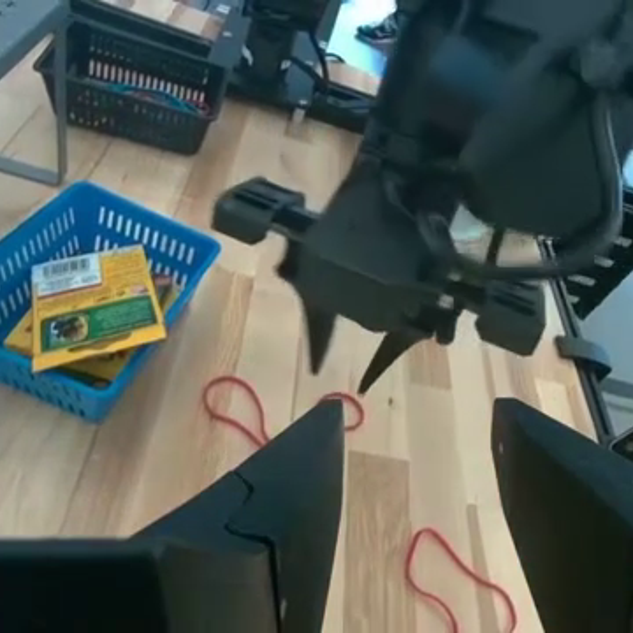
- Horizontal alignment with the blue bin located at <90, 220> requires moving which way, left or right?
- Left for the blue bin located at <90, 220>.
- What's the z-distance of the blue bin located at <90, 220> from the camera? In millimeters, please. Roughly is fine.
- The camera is 415 millimeters from the blue bin located at <90, 220>.
